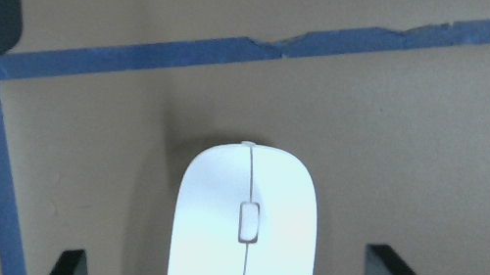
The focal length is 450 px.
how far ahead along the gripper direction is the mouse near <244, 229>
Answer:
Close to 1.2 centimeters.
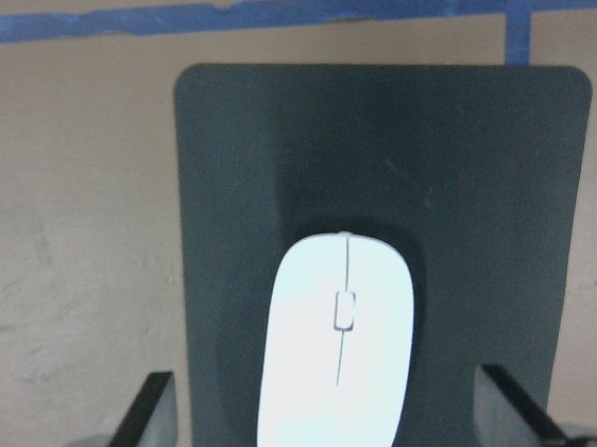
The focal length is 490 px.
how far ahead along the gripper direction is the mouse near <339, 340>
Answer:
Close to 2.8 centimeters.
